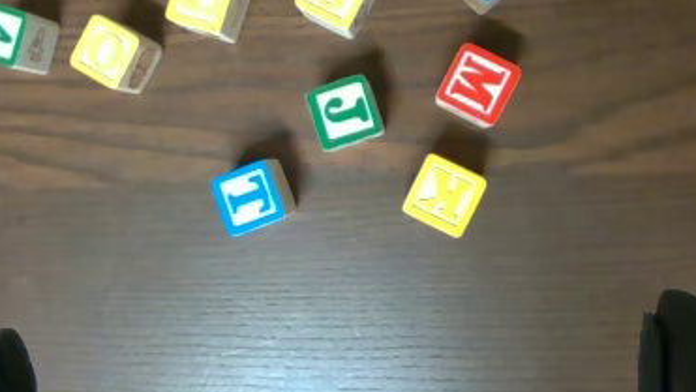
Query: In a frame centered on the yellow block at [445, 196] with image x pointing right, is the x coordinate of the blue-lettered cube at [254, 196] negative or positive?
Result: negative
Query: Suppose a robot labels objects in order along a horizontal pass, and the yellow block at [445, 196] gets an earlier label than the blue-lettered cube at [254, 196]. Did it start at the left or right?
Result: right
